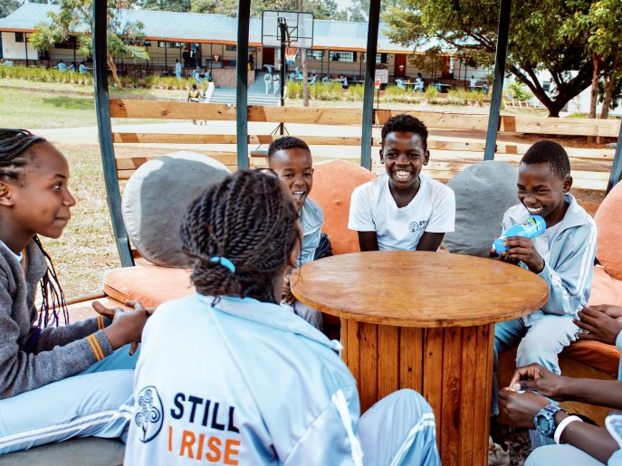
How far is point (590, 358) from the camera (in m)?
3.438
